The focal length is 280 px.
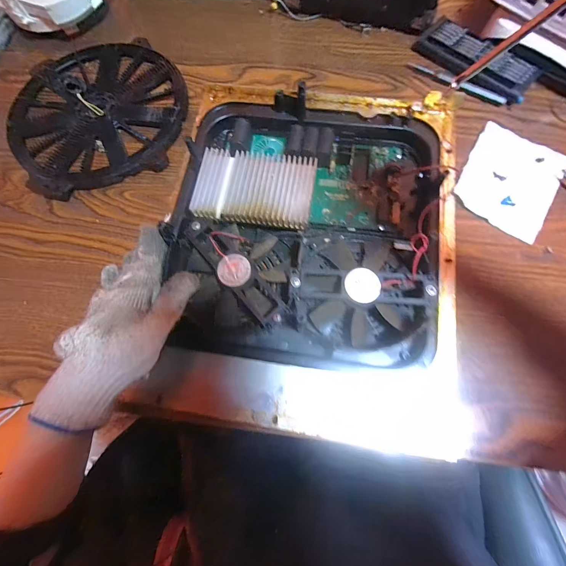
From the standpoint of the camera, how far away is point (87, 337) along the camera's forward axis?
21.8 cm

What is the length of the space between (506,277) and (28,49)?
702mm

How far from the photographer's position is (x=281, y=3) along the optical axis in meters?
0.415

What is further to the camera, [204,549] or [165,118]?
[204,549]

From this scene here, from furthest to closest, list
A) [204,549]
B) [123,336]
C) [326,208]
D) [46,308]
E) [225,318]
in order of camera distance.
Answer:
[46,308], [204,549], [326,208], [225,318], [123,336]

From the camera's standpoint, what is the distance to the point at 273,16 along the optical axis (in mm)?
427

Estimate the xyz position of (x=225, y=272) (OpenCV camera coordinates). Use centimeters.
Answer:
(-5.7, -1.0, 28.2)

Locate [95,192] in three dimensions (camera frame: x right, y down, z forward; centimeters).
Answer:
(-22.5, -10.9, 35.0)

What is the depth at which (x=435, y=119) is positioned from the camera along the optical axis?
36.5 centimetres

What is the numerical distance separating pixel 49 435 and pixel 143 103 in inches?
14.86

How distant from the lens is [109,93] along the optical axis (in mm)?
376

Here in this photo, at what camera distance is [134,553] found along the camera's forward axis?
41.4 centimetres

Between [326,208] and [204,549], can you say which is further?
[204,549]

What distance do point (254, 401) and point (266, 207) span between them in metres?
0.195

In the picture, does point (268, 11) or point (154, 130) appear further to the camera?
point (268, 11)

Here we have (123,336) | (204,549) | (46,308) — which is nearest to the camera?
(123,336)

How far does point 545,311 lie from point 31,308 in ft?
2.263

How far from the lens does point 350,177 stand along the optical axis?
328 millimetres

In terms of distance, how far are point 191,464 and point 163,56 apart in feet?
2.100

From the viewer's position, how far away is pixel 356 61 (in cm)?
40.1

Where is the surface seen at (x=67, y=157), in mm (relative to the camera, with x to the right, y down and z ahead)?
(-264, -154, 358)

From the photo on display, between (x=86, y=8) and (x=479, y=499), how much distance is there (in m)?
0.879

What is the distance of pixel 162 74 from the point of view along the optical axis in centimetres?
38.9
